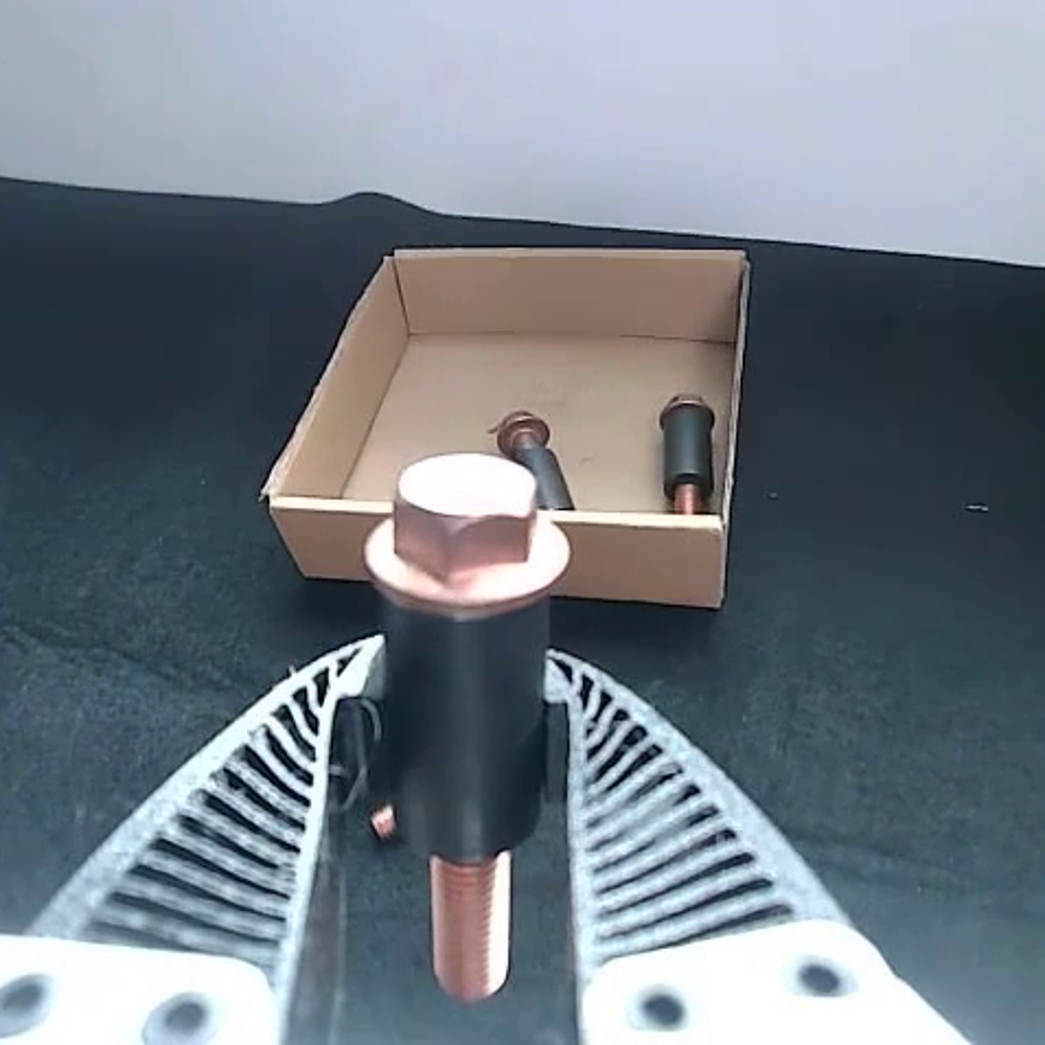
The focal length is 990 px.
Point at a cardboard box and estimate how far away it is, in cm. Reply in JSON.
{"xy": [461, 338], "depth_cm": 46.9}
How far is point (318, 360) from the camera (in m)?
0.48
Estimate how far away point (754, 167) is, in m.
0.47
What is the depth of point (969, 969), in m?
0.25
